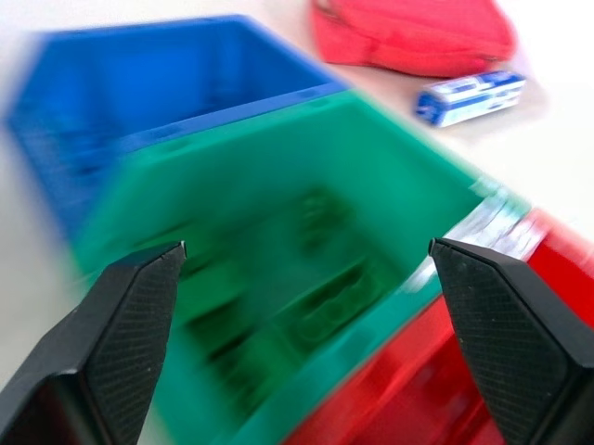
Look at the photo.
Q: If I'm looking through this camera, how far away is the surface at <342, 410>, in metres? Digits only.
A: 0.101
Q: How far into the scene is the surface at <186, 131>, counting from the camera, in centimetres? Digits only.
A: 16.5
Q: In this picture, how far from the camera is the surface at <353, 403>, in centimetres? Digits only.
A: 10.1
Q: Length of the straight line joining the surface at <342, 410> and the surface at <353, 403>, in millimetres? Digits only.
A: 3
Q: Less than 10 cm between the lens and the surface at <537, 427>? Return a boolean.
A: true
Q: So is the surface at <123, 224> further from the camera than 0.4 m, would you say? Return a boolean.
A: false
